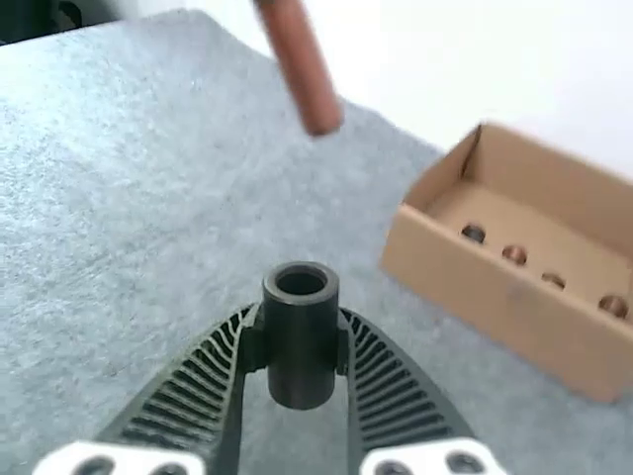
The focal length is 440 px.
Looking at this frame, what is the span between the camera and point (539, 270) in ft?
1.305

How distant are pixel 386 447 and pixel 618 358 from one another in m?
0.270

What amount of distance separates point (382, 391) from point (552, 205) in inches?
16.61

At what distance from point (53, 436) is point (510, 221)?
0.406 m

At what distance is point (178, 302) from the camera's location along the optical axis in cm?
31.8

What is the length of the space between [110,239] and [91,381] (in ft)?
0.391

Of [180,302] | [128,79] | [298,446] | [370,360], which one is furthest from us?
[128,79]

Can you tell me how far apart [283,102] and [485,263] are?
1.082ft

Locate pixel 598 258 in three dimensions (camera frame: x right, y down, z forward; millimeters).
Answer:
(258, 20, 423)

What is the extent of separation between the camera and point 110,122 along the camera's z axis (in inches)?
17.99

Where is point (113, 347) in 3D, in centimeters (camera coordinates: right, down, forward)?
(-13.7, 7.0, 28.7)

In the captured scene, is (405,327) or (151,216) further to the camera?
(151,216)

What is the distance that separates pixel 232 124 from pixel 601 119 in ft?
1.202

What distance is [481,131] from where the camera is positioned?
1.469 ft

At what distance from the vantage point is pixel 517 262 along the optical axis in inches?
14.92

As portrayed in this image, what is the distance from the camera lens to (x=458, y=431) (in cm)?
8.2

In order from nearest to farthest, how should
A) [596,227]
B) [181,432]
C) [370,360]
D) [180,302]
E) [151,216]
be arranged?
[181,432], [370,360], [180,302], [151,216], [596,227]

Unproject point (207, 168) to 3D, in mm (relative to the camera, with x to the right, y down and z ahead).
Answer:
(-114, -66, 428)

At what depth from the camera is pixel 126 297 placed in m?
0.315

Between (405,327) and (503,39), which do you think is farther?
(503,39)

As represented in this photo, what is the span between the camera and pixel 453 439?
0.078 meters

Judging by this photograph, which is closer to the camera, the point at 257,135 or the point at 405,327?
the point at 405,327

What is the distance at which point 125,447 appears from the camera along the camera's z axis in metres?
0.073
